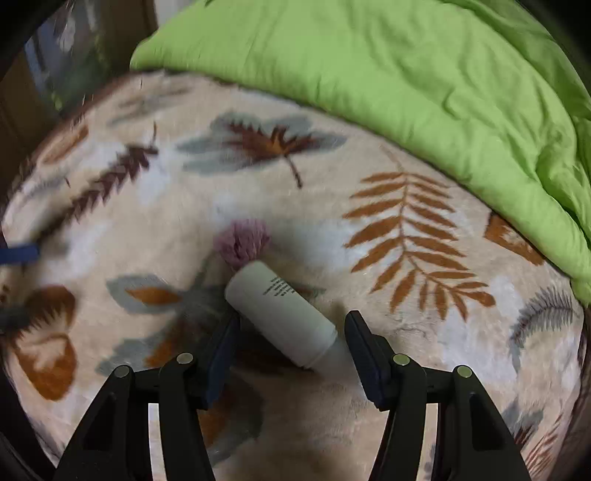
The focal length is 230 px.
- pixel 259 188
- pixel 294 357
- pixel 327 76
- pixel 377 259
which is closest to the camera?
pixel 294 357

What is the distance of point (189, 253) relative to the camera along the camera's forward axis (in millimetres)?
145

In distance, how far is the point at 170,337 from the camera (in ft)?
0.392

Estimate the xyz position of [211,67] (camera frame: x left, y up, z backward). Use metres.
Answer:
(0.131, 0.303, -0.255)

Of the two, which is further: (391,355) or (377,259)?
(377,259)

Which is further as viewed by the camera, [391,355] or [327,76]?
[327,76]

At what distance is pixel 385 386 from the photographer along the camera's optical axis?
6.5 cm

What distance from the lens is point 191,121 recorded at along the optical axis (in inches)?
8.70

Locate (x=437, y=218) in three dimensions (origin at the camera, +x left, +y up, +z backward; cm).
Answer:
(-12.8, 3.3, -16.7)

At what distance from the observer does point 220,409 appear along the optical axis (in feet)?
0.340

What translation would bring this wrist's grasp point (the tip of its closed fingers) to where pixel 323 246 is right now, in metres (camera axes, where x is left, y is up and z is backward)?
(-0.020, 0.042, -0.022)

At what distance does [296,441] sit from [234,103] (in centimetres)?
34.8

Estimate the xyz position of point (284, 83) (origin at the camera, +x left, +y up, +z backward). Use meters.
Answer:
(0.008, 0.215, -0.222)

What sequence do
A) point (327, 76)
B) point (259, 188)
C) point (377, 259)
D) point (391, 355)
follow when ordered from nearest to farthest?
point (391, 355), point (377, 259), point (259, 188), point (327, 76)

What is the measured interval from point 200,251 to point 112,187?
145mm

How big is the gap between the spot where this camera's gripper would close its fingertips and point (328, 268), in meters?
0.039

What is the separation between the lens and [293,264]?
0.145m

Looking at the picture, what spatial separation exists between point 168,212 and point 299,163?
0.387ft

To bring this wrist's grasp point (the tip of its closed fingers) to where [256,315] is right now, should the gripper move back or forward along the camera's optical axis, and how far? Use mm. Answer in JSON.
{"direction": "back", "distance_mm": 24}

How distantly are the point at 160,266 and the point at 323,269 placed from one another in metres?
0.112

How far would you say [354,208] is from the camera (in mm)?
167

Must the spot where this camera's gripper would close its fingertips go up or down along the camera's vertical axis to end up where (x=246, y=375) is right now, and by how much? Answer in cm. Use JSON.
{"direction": "down", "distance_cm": 3.2}

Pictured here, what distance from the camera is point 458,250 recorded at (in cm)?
15.2

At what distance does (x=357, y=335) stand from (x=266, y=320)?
0.141 ft

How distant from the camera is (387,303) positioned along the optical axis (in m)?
0.133

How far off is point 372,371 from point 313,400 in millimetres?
53

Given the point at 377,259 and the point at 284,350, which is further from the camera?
the point at 377,259
